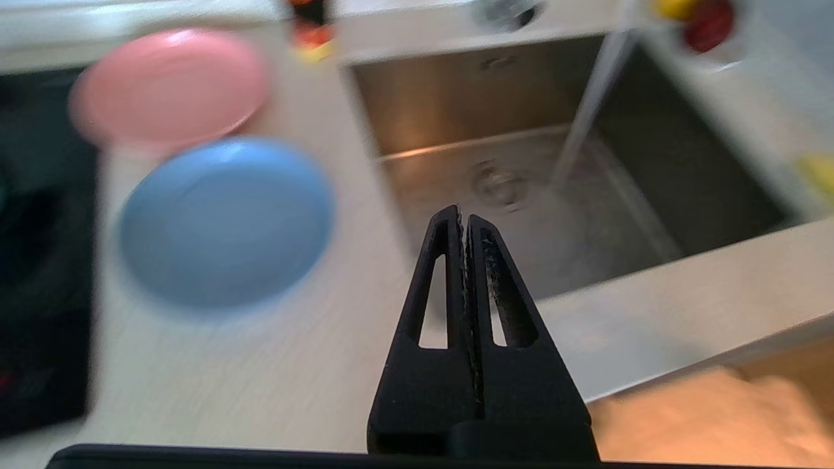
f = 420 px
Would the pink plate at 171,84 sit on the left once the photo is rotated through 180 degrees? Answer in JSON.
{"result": "no"}
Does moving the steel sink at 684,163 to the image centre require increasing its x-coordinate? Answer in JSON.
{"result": "no"}
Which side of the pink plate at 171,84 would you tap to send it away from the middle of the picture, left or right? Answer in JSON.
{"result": "right"}
